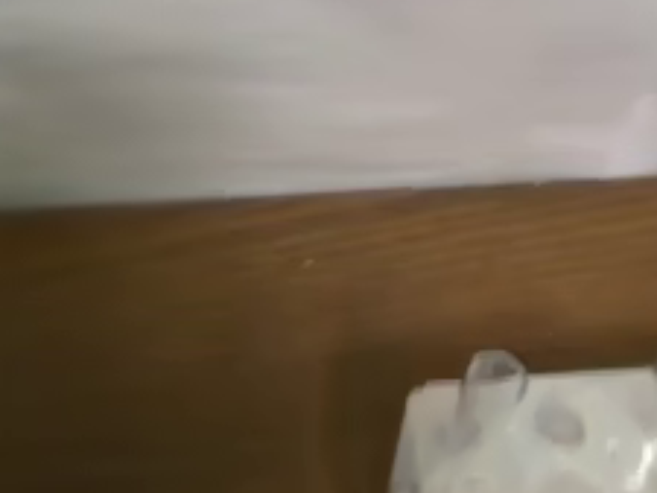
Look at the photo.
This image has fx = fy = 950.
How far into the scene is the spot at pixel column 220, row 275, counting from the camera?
41.7 centimetres

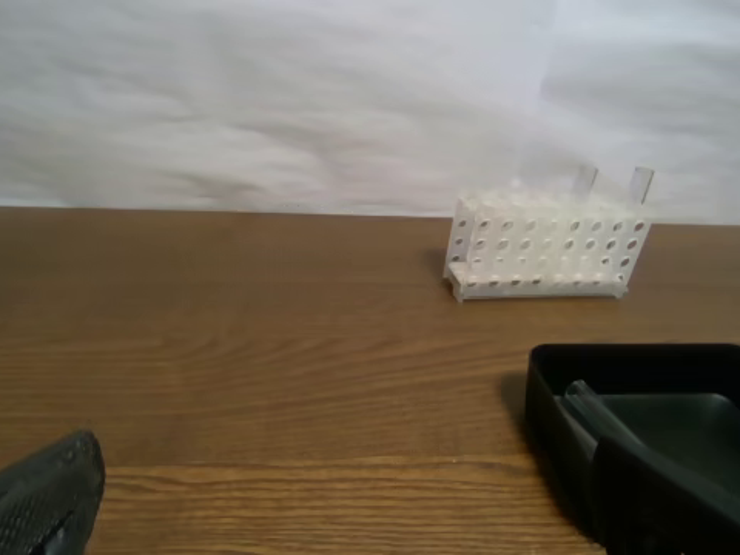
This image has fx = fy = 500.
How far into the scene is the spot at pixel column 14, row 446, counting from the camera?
29.1 centimetres

